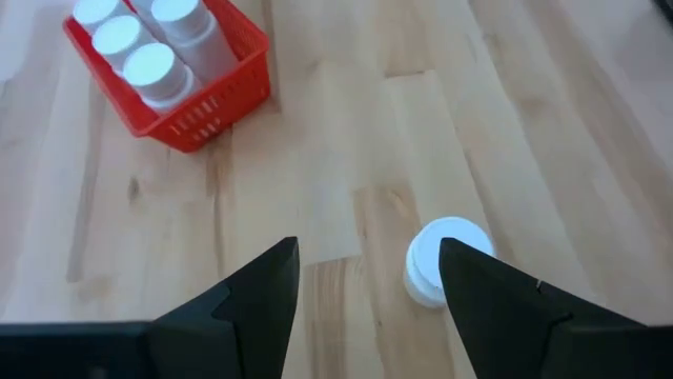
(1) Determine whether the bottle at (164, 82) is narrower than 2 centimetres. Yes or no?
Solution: No.
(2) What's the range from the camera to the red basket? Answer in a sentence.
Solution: Its depth is about 24.4 centimetres.
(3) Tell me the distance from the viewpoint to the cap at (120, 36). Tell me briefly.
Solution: Maybe 23.4 centimetres.
